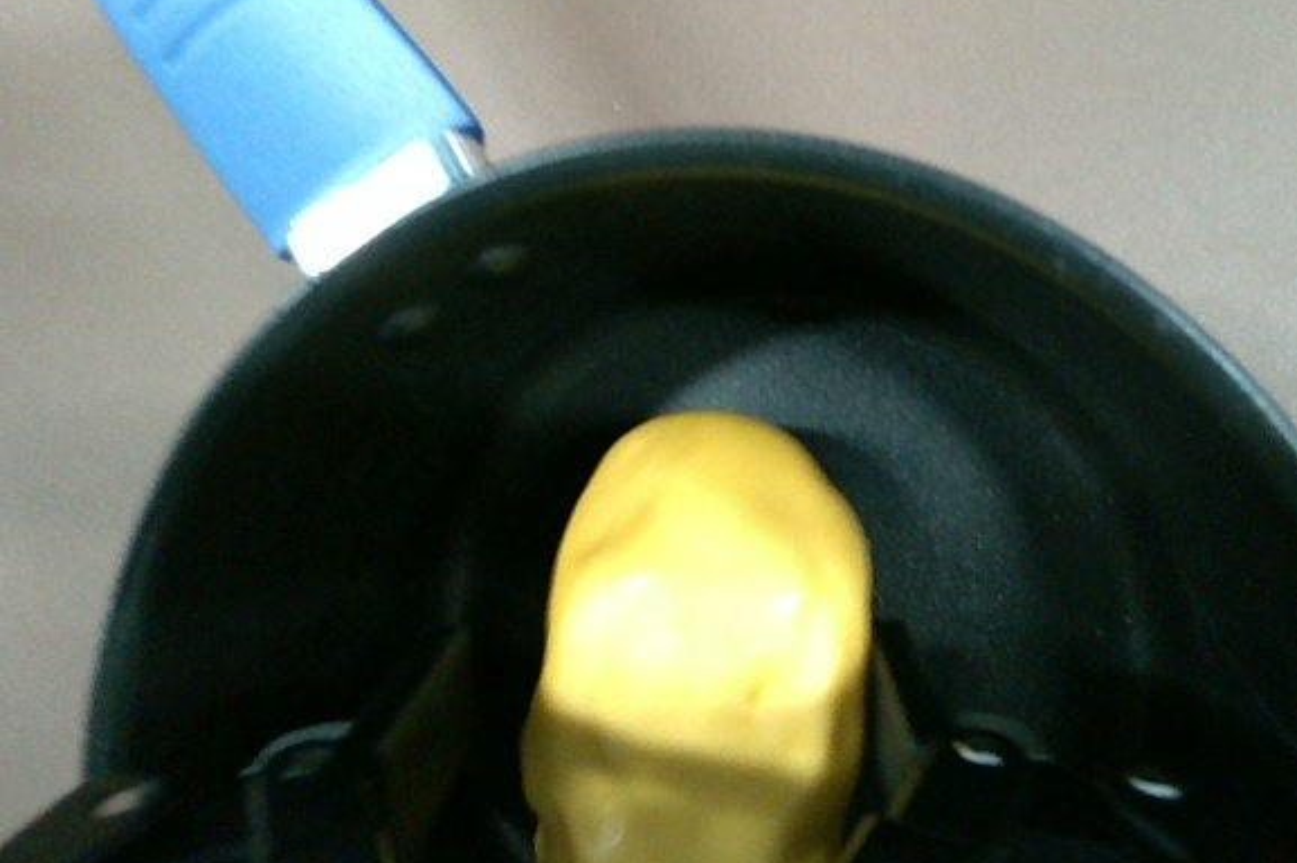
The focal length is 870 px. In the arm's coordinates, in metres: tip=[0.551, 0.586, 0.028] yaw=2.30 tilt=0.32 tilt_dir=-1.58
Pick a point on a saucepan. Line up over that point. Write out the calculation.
Saucepan: at (1080, 538)
Where the gripper would land: (667, 654)
Gap right in the picture ≈ 0.077 m
Gap up in the picture ≈ 0.021 m
Picture right, in the arm's axes = (cos(yaw), sin(yaw)) = (cos(2.30), sin(2.30)) = (-0.666, 0.746)
Picture up, in the arm's axes = (-sin(yaw), cos(yaw)) = (-0.746, -0.666)
Move = gap right × picture right + gap up × picture up = 0.077 × (-0.666, 0.746) + 0.021 × (-0.746, -0.666) = (-0.067, 0.043) m
Goal = tip + move = (0.551, 0.586) + (-0.067, 0.043) = (0.484, 0.629) m
Length of the move = √((-0.067)² + 0.043²) = 0.080 m
Lined up already (within 0.02 m)? 0.080 ≥ 0.02, so no
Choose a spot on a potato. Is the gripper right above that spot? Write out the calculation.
Potato: at (702, 661)
Where the gripper would land: (667, 654)
Gap right in the picture ≈ 0.015 m
Gap up in the picture ≈ 0.008 m
Picture right, in the arm's axes = (cos(yaw), sin(yaw)) = (cos(2.30), sin(2.30)) = (-0.666, 0.746)
Picture up, in the arm's axes = (-sin(yaw), cos(yaw)) = (-0.746, -0.666)
Move = gap right × picture right + gap up × picture up = 0.015 × (-0.666, 0.746) + 0.008 × (-0.746, -0.666) = (-0.016, 0.006) m
Goal = tip + move = (0.551, 0.586) + (-0.016, 0.006) = (0.535, 0.592) m
Length of the move = √((-0.016)² + 0.006²) = 0.017 m
Lined up (within 0.02 m)? 0.017 < 0.02, so yes
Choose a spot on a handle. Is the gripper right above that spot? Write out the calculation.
Handle: at (237, 19)
Where the gripper would land: (667, 654)
Gap right in the picture ≈ -0.041 m
Gap up in the picture ≈ 0.100 m
Picture right, in the arm's axes = (cos(yaw), sin(yaw)) = (cos(2.30), sin(2.30)) = (-0.666, 0.746)
Picture up, in the arm's axes = (-sin(yaw), cos(yaw)) = (-0.746, -0.666)
Move = gap right × picture right + gap up × picture up = -0.041 × (-0.666, 0.746) + 0.100 × (-0.746, -0.666) = (-0.047, -0.097) m
Goal = tip + move = (0.551, 0.586) + (-0.047, -0.097) = (0.504, 0.489) m
Length of the move = √((-0.047)² + (-0.097)²) = 0.108 m
Lined up (within 0.02 m)? 0.108 ≥ 0.02, so no
